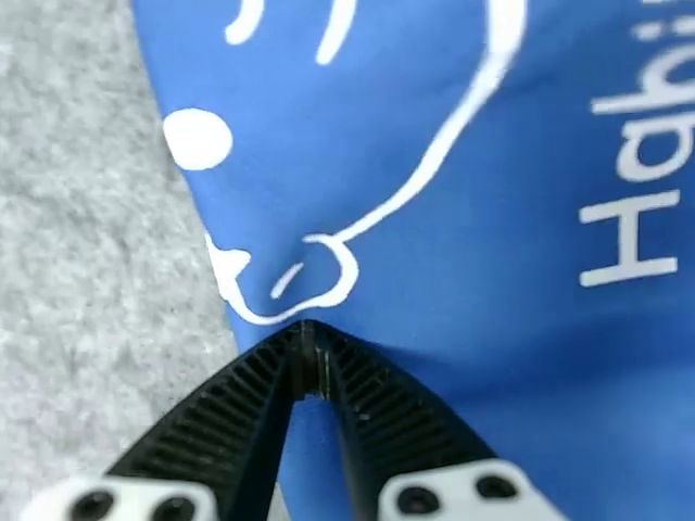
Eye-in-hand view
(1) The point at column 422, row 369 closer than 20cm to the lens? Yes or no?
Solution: Yes
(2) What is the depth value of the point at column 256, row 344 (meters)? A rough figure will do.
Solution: 0.11
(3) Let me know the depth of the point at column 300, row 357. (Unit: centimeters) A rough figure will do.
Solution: 12
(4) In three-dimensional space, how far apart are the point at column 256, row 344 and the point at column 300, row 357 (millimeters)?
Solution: 11
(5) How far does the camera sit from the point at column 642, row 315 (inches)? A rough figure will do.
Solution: 5
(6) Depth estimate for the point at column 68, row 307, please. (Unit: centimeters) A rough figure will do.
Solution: 13
